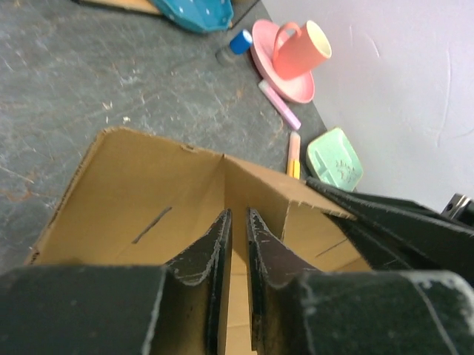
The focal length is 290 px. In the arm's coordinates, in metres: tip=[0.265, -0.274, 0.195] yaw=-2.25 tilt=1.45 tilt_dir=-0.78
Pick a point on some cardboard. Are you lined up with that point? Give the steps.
Cardboard: pixel (134, 174)
Going straight down, the gripper lands at: (237, 214)
Gap right in the image ≈ -0.046 m
Gap up in the image ≈ 0.020 m
Image right, in the arm's axes = (cos(yaw), sin(yaw)) = (cos(-2.25), sin(-2.25)) = (-0.628, -0.778)
Image up, in the arm's axes = (-sin(yaw), cos(yaw)) = (0.778, -0.628)
Move = gap right × image right + gap up × image up = -0.046 × (-0.628, -0.778) + 0.020 × (0.778, -0.628) = (0.044, 0.023) m
Goal = tip + move = (0.265, -0.274) + (0.044, 0.023) = (0.309, -0.251) m
Length of the move = √(0.044² + 0.023²) = 0.050 m
Lined up (within 0.02 m)? 0.050 ≥ 0.02, so no
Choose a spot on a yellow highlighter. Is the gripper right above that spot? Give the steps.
Yellow highlighter: pixel (293, 169)
Going straight down, the gripper lands at: (237, 214)
Gap right in the image ≈ 0.268 m
Gap up in the image ≈ 0.215 m
Image right, in the arm's axes = (cos(yaw), sin(yaw)) = (cos(-2.25), sin(-2.25)) = (-0.628, -0.778)
Image up, in the arm's axes = (-sin(yaw), cos(yaw)) = (0.778, -0.628)
Move = gap right × image right + gap up × image up = 0.268 × (-0.628, -0.778) + 0.215 × (0.778, -0.628) = (-0.001, -0.344) m
Goal = tip + move = (0.265, -0.274) + (-0.001, -0.344) = (0.264, -0.618) m
Length of the move = √((-0.001)² + (-0.344)²) = 0.344 m
Lined up (within 0.02 m)? 0.344 ≥ 0.02, so no
